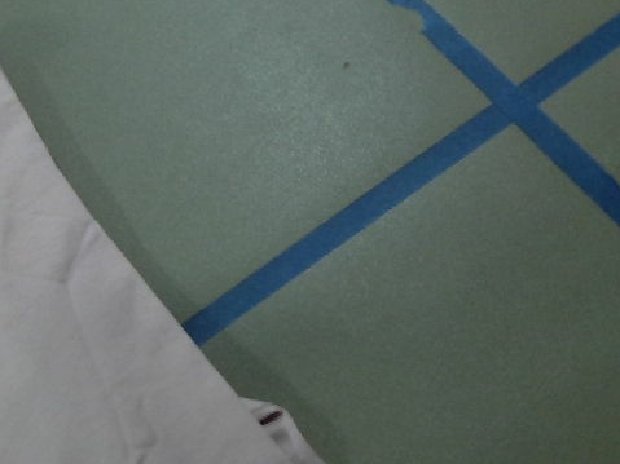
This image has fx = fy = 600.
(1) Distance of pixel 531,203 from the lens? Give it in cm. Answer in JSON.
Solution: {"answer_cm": 19.0}
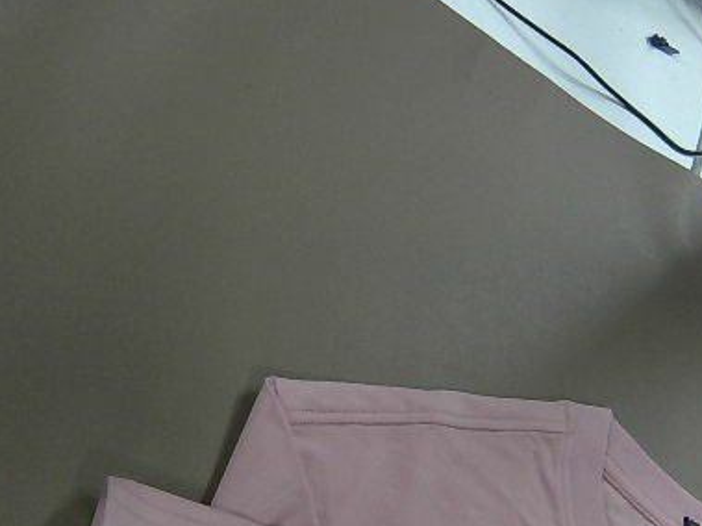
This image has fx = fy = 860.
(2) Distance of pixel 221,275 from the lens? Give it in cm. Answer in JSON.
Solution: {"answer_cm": 31.7}
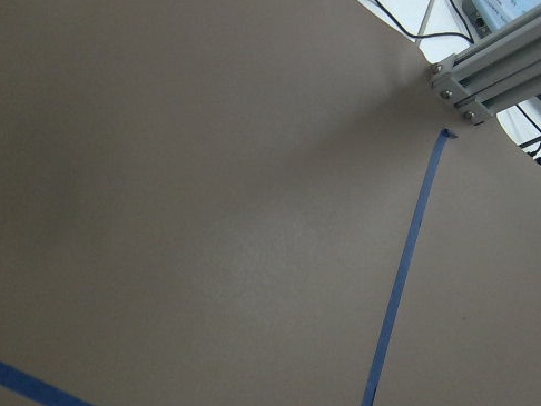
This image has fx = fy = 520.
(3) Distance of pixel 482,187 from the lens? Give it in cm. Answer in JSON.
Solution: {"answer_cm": 49.5}
